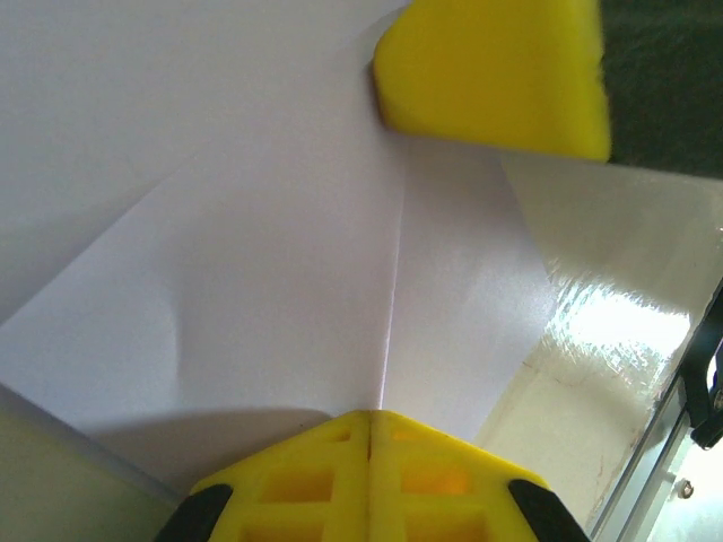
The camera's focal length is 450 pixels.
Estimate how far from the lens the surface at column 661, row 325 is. Approx. 191mm
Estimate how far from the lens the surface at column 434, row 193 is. Approx. 96mm
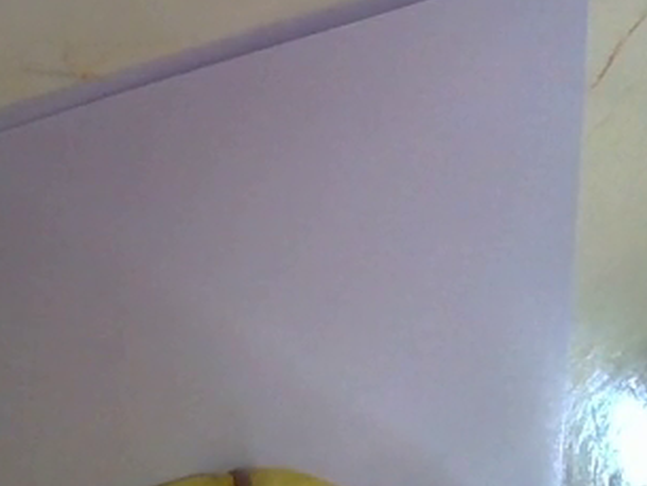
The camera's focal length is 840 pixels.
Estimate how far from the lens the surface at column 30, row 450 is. Approx. 74mm
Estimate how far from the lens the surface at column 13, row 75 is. Approx. 62mm
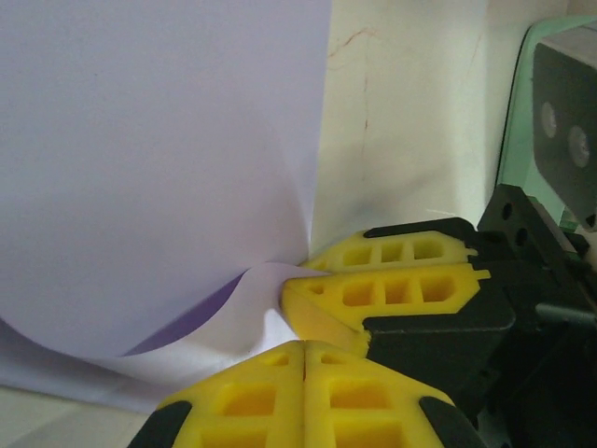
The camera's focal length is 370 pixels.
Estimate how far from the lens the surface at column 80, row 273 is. Approx. 79mm
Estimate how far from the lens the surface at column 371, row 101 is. Approx. 152mm
